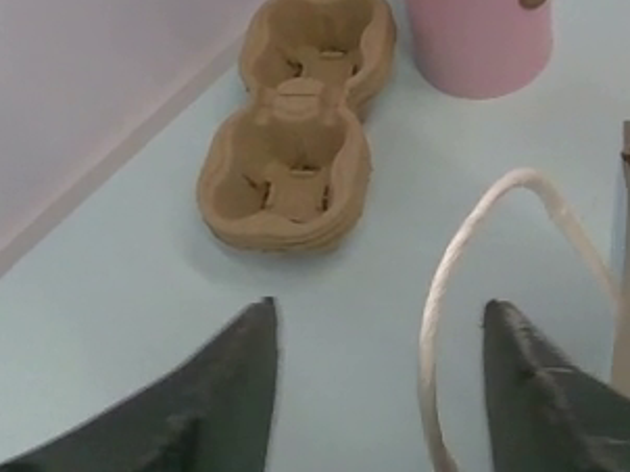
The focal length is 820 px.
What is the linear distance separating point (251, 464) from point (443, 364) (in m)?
0.383

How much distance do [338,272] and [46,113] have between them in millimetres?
248

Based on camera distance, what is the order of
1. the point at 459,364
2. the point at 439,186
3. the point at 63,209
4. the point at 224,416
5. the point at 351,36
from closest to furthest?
the point at 224,416 → the point at 459,364 → the point at 439,186 → the point at 351,36 → the point at 63,209

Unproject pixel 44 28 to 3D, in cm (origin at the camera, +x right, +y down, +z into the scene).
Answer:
(-18.4, -14.2, 57.3)

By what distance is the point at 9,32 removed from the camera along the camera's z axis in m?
0.557

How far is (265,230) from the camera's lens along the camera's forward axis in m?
0.505

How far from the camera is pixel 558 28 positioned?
1.988 feet

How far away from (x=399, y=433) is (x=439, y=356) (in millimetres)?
53

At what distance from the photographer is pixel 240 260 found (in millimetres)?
573

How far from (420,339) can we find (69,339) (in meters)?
0.244

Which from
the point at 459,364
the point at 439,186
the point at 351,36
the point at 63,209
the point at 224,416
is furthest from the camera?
the point at 63,209

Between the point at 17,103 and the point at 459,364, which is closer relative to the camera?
the point at 459,364

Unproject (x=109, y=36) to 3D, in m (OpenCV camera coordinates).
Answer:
(-0.150, -0.147, 0.614)

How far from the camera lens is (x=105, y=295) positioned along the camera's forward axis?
589 mm

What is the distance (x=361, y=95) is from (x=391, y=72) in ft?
0.280

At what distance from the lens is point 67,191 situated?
652 millimetres

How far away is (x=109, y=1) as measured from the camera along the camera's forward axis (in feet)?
1.960

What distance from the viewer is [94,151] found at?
65.8 cm

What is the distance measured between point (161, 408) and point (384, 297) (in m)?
0.437

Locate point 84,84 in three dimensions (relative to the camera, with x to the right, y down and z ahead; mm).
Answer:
(-170, -113, 621)

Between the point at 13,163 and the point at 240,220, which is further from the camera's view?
the point at 13,163

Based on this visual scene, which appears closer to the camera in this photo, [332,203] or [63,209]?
[332,203]

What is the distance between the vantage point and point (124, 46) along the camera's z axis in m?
0.627
